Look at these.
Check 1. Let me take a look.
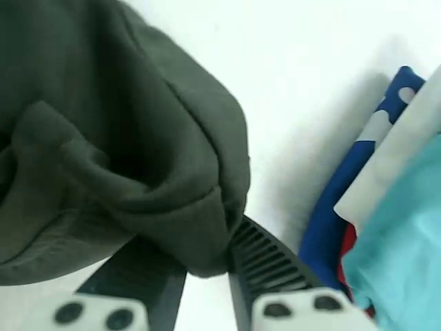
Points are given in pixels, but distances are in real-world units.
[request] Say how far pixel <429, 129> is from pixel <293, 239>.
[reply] around 95 millimetres
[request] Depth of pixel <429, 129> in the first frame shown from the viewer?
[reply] around 156 millimetres
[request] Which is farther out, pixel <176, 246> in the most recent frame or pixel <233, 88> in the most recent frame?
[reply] pixel <233, 88> in the most recent frame
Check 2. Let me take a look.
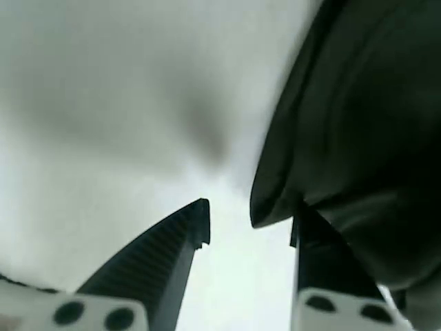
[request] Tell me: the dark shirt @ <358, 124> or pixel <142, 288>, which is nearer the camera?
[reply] pixel <142, 288>
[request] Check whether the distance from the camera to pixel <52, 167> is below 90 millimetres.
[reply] no
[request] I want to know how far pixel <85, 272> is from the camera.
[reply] around 161 millimetres
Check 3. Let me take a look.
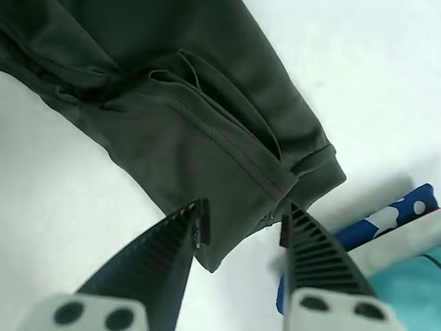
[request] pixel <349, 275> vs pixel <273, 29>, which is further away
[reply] pixel <273, 29>
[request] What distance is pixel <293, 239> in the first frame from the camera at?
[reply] around 194 millimetres
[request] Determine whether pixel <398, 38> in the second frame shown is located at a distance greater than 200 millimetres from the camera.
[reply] no
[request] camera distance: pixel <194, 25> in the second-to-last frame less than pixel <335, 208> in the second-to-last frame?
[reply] yes
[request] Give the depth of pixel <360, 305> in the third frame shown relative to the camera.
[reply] around 75 millimetres
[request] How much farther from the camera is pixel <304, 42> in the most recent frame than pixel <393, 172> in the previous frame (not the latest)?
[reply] 76 millimetres
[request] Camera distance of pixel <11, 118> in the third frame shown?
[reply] around 193 millimetres
